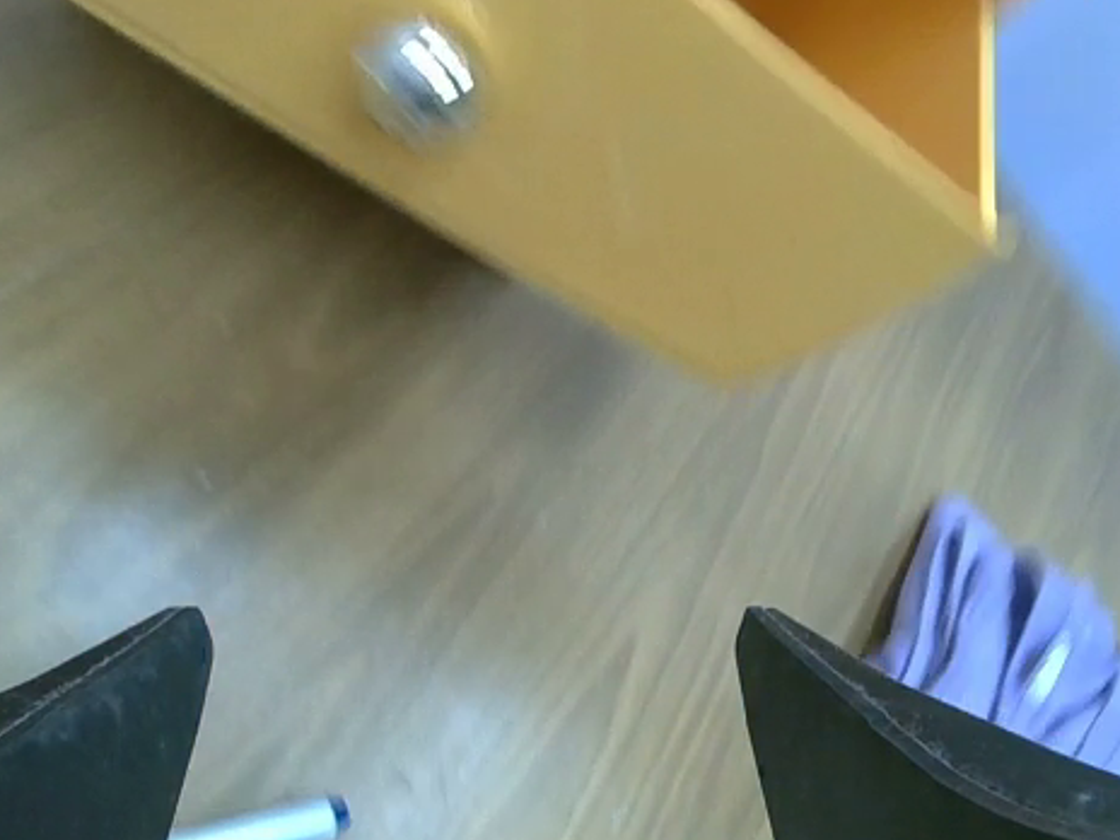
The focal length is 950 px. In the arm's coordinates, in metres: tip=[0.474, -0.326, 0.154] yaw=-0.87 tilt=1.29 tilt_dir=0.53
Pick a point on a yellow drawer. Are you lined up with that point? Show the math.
Yellow drawer: at (727, 148)
Where the gripper would land if it went straight down: (238, 729)
Offset right in the image ≈ 0.034 m
Offset up in the image ≈ 0.087 m
Image right, in the arm's axes = (cos(yaw), sin(yaw)) = (cos(-0.87), sin(-0.87)) = (0.645, -0.764)
Image up, in the arm's axes = (-sin(yaw), cos(yaw)) = (0.764, 0.645)
Move = offset right × image right + offset up × image up = 0.034 × (0.645, -0.764) + 0.087 × (0.764, 0.645) = (0.088, 0.030) m
Target = tip + move = (0.474, -0.326) + (0.088, 0.030) = (0.562, -0.296) m
Length of the move = √(0.088² + 0.030²) = 0.093 m
Lined up (within 0.02 m)? 0.093 ≥ 0.02, so no
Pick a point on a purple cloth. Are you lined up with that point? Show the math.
Purple cloth: at (1005, 638)
Where the gripper would land if it went straight down: (238, 729)
Offset right in the image ≈ 0.319 m
Offset up in the image ≈ 0.058 m
Image right, in the arm's axes = (cos(yaw), sin(yaw)) = (cos(-0.87), sin(-0.87)) = (0.645, -0.764)
Image up, in the arm's axes = (-sin(yaw), cos(yaw)) = (0.764, 0.645)
Move = offset right × image right + offset up × image up = 0.319 × (0.645, -0.764) + 0.058 × (0.764, 0.645) = (0.250, -0.206) m
Target = tip + move = (0.474, -0.326) + (0.250, -0.206) = (0.724, -0.532) m
Length of the move = √(0.250² + (-0.206)²) = 0.324 m
Lined up (within 0.02 m)? 0.324 ≥ 0.02, so no
